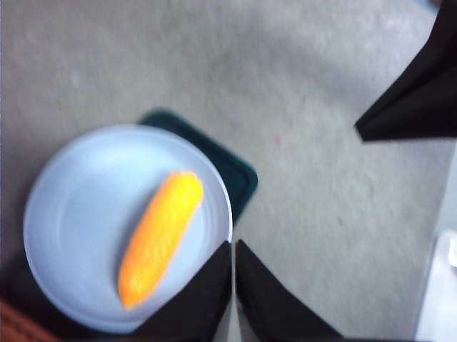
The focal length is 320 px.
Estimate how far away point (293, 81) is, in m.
0.51
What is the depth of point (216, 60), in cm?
48.8
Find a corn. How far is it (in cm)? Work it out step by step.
Pixel: (158, 238)
Edge pixels: (123, 306), (190, 171)
Apparent span = sqrt((190 - 123)**2 + (306 - 171)**2) = 151 px
True span ~ 15.4 cm
Depth = focal length * true span / apparent span = 320 * 15.4 / 151 = 32.6 cm
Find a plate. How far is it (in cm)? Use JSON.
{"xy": [78, 214], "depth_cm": 34.5}
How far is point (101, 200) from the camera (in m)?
0.36
